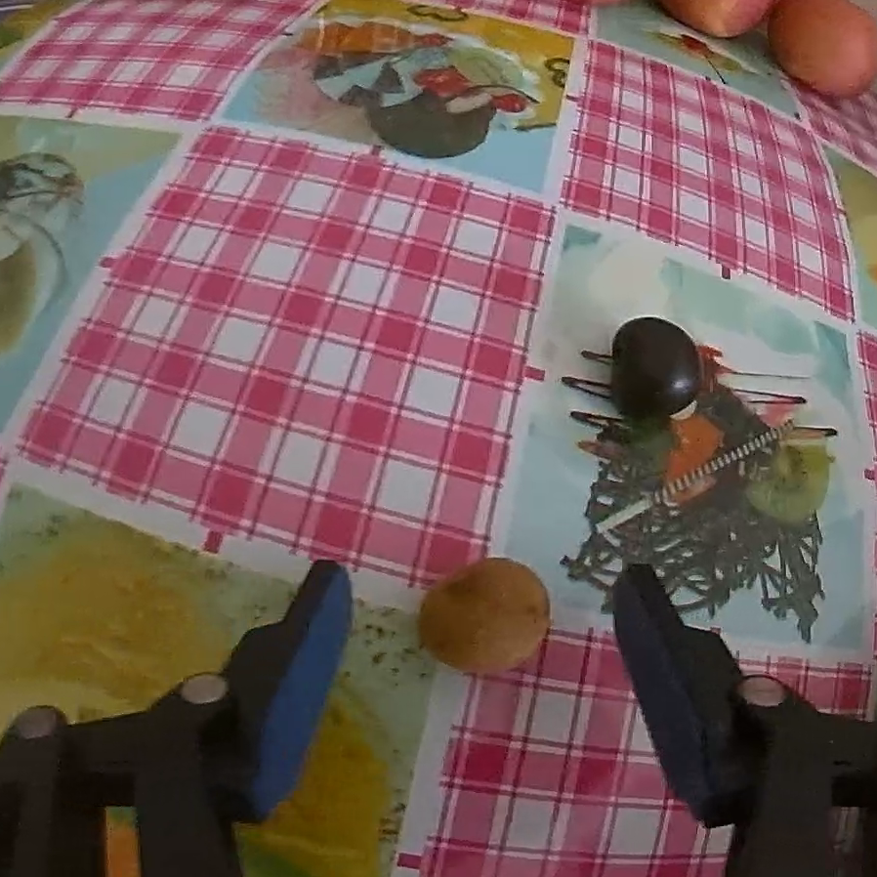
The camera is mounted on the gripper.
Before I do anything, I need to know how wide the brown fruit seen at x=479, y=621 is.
2.6 cm, roughly.
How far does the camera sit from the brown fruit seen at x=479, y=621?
Its depth is about 11.2 cm.
